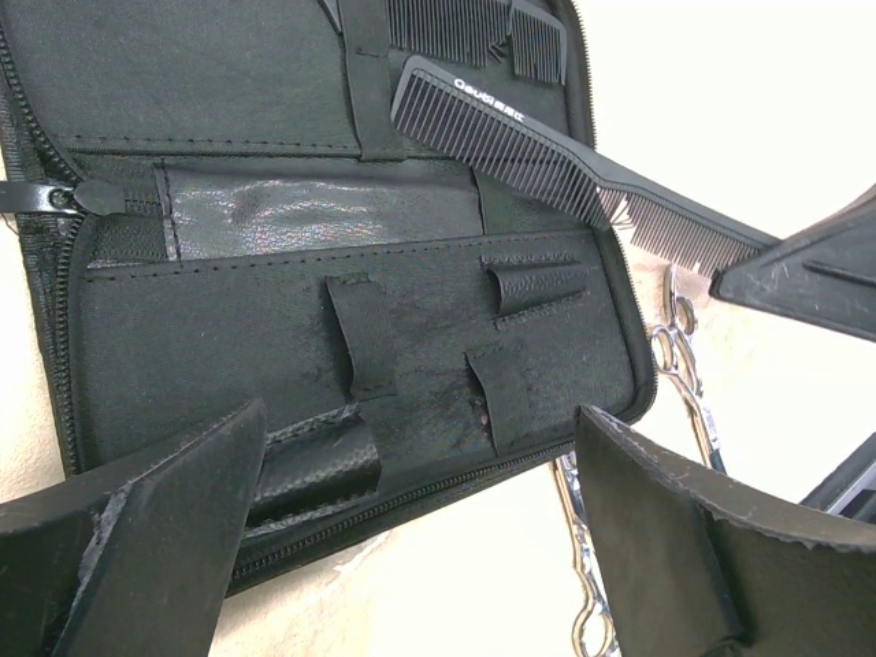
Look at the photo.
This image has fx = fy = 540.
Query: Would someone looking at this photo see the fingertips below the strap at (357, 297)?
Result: yes
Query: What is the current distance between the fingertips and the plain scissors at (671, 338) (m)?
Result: 0.195 meters
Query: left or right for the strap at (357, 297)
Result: left
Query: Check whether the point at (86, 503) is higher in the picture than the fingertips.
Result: no
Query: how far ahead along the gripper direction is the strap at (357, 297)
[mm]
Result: 42 millimeters
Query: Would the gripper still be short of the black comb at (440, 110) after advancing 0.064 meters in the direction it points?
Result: yes
